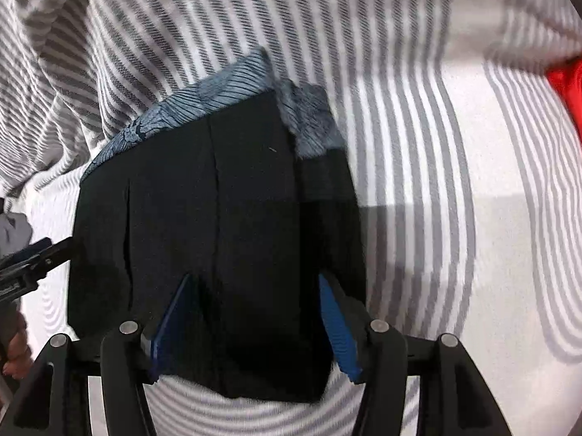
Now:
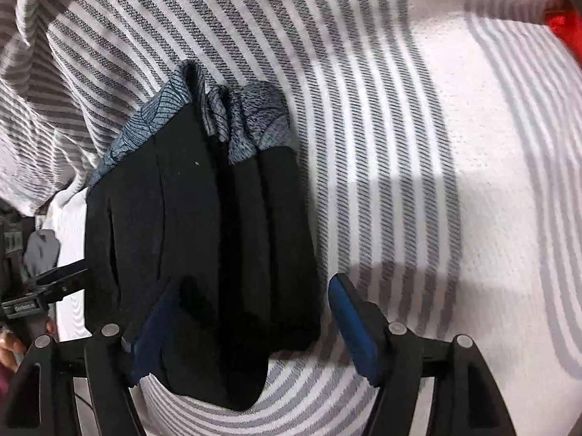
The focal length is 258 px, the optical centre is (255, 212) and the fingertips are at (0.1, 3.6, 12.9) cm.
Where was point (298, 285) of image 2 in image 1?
[353, 286]
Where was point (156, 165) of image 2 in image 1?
[209, 145]
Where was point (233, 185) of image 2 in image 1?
[301, 180]
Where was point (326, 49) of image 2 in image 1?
[372, 69]
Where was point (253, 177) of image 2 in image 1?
[322, 175]
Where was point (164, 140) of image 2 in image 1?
[221, 122]
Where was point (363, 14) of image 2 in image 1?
[410, 46]
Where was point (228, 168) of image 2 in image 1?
[297, 162]
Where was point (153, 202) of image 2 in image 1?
[200, 186]
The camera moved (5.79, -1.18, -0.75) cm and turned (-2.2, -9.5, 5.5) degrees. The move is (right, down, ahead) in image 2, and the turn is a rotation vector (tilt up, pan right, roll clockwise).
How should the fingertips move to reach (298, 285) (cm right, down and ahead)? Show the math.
Same point in image 1: (353, 286)
Lens distortion: small
Without the rotation = (353, 286) rotated by (2.2, 9.5, -5.5) degrees = (411, 269)
Shift in x = 411 − 298 = 113 px
Pixels from centre = 411 − 255 = 156 px
Depth = (focal length × move right − pixels from centre × move ahead) ÷ shift = (258 × 5.79 − 156 × (-0.75)) ÷ 113 = (1493.82 − (-117)) ÷ 113 = 1610.82 ÷ 113 = 14.3 cm
Right of the camera ≈ 2.4 cm
Down from the camera ≈ 4.2 cm
Offset = (right, down, depth) − fingertips = (2.4, 4.2, 14.3) − (0.1, 3.6, 12.9) = (2.3, 0.6, 1.4) cm
Between the fingers? maybe
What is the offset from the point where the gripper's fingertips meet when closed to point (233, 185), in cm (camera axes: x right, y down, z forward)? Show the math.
Same point in image 1: (301, 180)
Lens distortion: small
Without the rotation = (301, 180) rotated by (2.2, 9.5, -5.5) degrees = (343, 162)
Shift in x = 343 − 233 = 110 px
Pixels from centre = 343 − 255 = 88 px
Depth = (focal length × move right − pixels from centre × move ahead) ÷ shift = (258 × 5.79 − 88 × (-0.75)) ÷ 110 = (1493.82 − (-66)) ÷ 110 = 1559.82 ÷ 110 = 14.2 cm
Right of the camera = (x − centre x) × depth ÷ focal length = (233 − 255) × 14.2 ÷ 258 = -1.2 cm
Down from the camera = (y − centre y) × depth ÷ focal length = (185 − 212) × 14.2 ÷ 258 = -1.5 cm
Offset = (right, down, depth) − fingertips = (-1.2, -1.5, 14.2) − (0.1, 3.6, 12.9) = (-1.3, -5.1, 1.3) cm
Between the fingers? no
